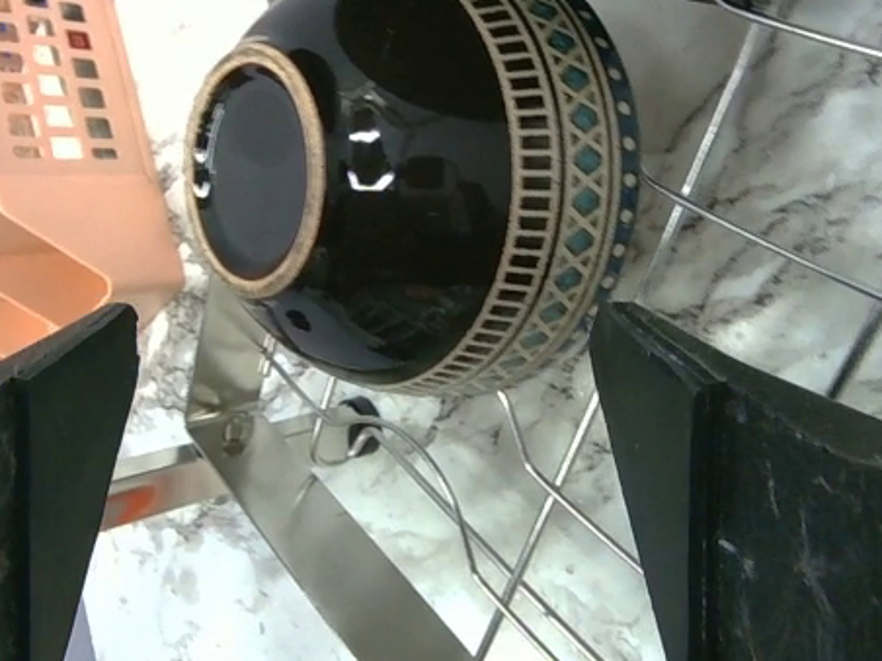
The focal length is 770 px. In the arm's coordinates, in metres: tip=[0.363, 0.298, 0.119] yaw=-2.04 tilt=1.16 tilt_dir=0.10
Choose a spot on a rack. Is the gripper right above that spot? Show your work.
Rack: pixel (272, 465)
Spot straight below the gripper: (364, 318)
Error right in the picture ≈ -0.110 m
Error up in the picture ≈ -0.064 m
Picture right, in the arm's axes = (cos(yaw), sin(yaw)) = (cos(-2.04), sin(-2.04)) = (-0.452, -0.892)
Picture up, in the arm's axes = (-sin(yaw), cos(yaw)) = (0.892, -0.452)
Move = error right * picture right + error up * picture up = -0.110 * (-0.452, -0.892) + (-0.064) * (0.892, -0.452) = (-0.007, 0.127) m
New position = tip + move = (0.363, 0.298) + (-0.007, 0.127) = (0.356, 0.425) m
Length of the move = sqrt((-0.007)^2 + 0.127^2) = 0.127 m
Lined up (within 0.02 m)? 0.127 >= 0.02, so no
